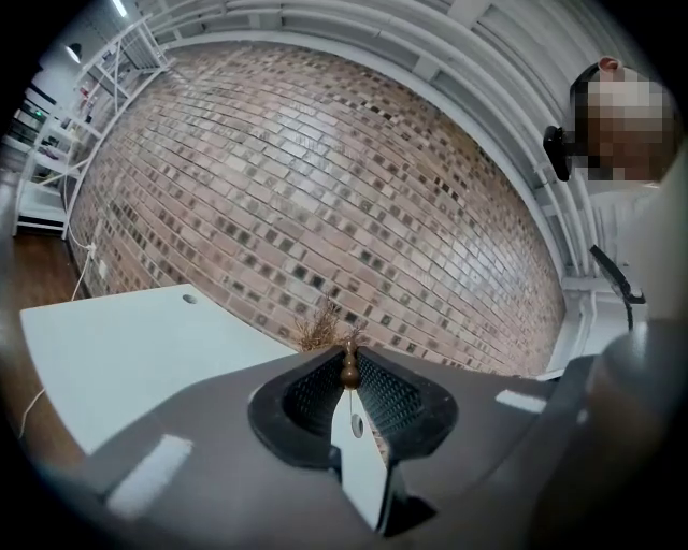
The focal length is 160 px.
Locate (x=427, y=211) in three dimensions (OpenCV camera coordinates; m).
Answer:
(0.381, -0.287, 0.684)

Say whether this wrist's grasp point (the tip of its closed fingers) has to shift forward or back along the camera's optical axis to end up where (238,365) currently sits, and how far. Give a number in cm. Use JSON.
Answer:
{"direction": "forward", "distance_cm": 24.5}

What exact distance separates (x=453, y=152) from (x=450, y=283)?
76.7 centimetres

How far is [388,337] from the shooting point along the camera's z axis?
0.669 metres

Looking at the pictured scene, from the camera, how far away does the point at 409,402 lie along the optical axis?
5.3 centimetres

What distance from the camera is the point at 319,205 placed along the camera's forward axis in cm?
60.2

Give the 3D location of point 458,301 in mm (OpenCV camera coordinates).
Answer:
(581, 149, 732)

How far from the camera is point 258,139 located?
542 mm

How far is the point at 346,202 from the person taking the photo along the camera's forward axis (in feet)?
2.031

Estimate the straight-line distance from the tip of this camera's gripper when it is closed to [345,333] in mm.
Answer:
562

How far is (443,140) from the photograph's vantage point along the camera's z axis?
702mm

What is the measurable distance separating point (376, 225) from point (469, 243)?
54.0cm

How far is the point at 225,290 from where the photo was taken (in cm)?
54.7

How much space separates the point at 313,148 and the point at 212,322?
0.773 meters

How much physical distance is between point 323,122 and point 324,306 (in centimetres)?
82.6

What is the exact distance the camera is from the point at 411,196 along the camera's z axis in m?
0.668

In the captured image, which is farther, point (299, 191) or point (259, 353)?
point (299, 191)

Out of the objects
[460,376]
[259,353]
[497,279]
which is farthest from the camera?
[497,279]

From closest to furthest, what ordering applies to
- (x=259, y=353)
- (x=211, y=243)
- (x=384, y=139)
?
(x=259, y=353), (x=211, y=243), (x=384, y=139)

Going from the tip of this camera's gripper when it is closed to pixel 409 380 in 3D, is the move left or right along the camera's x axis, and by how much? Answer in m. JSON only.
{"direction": "right", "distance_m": 0.019}

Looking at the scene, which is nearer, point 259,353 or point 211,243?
point 259,353

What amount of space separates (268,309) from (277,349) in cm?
15.4

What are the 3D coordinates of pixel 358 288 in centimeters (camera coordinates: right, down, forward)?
(5.1, 6.3, 63.8)

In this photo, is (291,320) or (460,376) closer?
(460,376)

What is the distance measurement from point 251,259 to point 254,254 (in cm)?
2.4

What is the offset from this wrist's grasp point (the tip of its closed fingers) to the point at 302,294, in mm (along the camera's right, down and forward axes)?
(-171, 32, 492)

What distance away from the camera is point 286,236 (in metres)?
0.584
